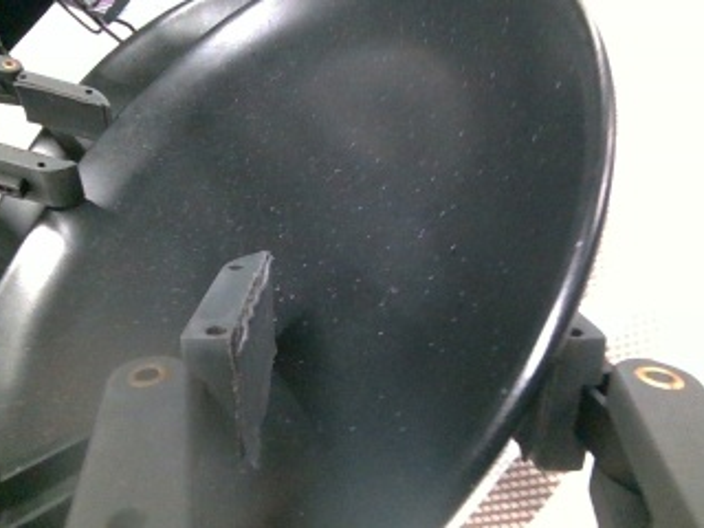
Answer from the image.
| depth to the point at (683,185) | 14.0 cm |
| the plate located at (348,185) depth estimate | 14.3 cm |
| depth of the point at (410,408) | 10.0 cm |
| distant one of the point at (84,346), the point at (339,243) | the point at (84,346) |
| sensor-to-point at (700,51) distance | 15.4 cm |
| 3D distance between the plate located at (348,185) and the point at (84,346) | 11.0 cm |
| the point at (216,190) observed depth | 17.6 cm |
